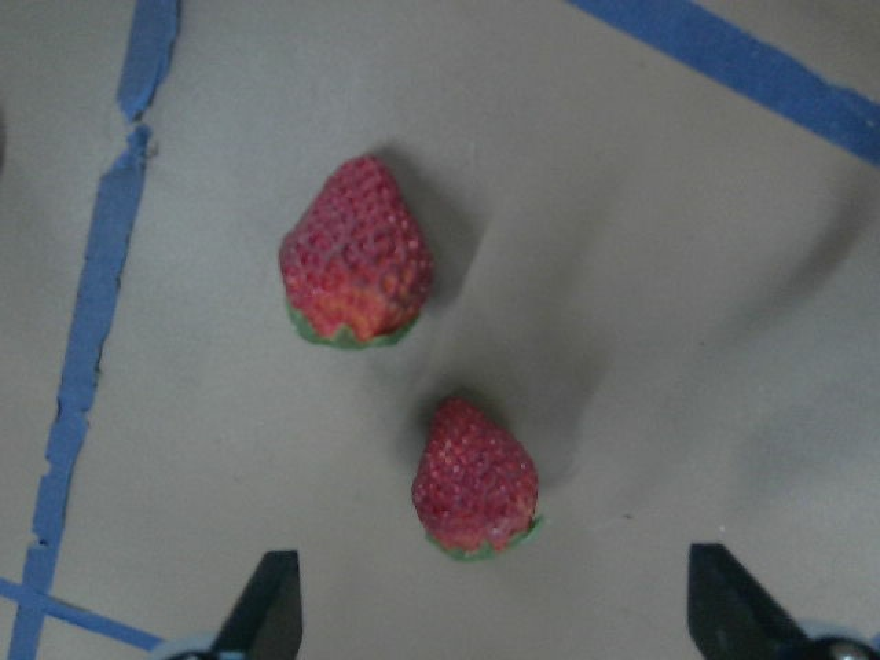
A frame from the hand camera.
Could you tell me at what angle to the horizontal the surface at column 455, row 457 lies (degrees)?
52
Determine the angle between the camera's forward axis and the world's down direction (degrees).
28
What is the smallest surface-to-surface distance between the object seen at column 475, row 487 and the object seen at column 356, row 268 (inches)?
1.1
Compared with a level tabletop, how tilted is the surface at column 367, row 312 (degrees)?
14
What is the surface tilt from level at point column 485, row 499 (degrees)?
39
